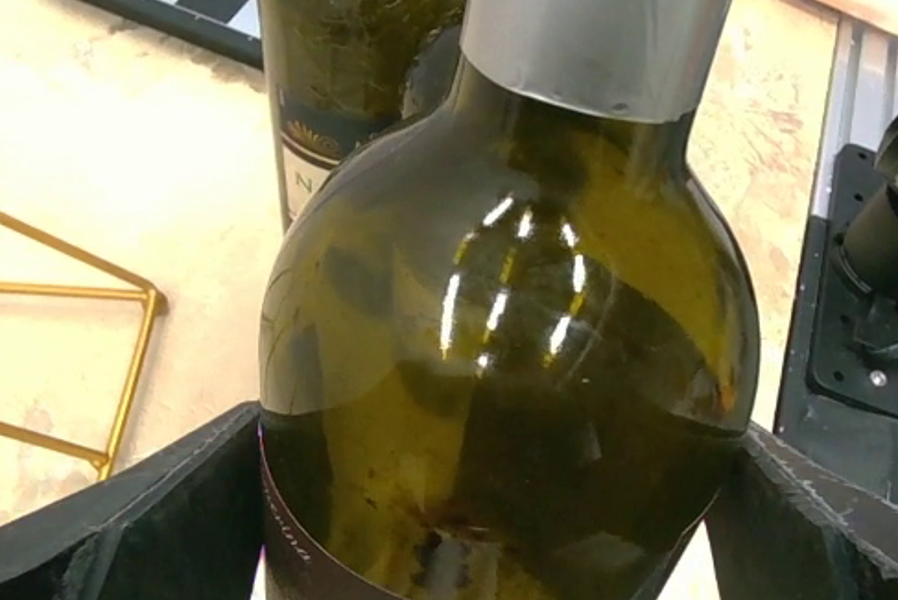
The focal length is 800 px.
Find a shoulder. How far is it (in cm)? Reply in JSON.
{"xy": [509, 381], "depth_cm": 9.6}
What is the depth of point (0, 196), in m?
0.410
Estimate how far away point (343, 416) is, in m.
0.104
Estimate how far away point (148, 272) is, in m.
0.403
